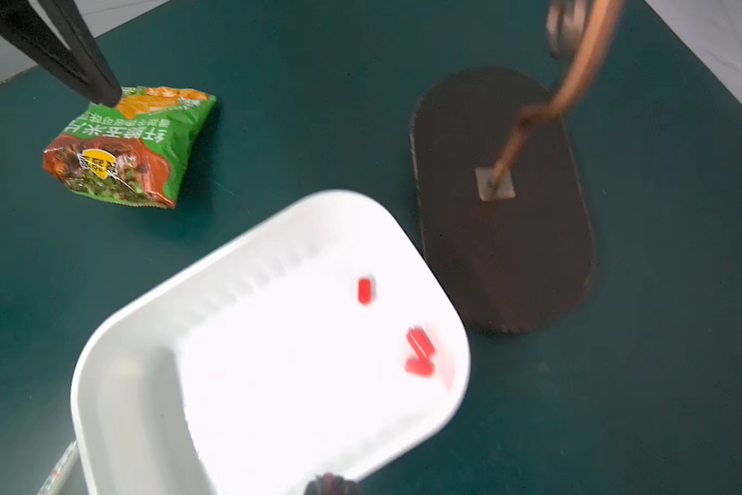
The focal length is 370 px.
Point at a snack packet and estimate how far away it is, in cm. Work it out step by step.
Location: (118, 157)
Endpoints: (77, 118), (187, 160)
Size in the image = √((187 − 77)² + (160 − 118)²) = 118 px
True size ≈ 10.7 cm
Distance from the camera = focal length × true size ÷ size in the image = 370 × 10.7 ÷ 118 = 33.6 cm
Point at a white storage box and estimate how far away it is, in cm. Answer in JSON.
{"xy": [245, 386], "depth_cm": 29.9}
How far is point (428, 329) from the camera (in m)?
0.27
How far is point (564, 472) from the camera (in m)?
0.25
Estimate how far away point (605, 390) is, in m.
0.26
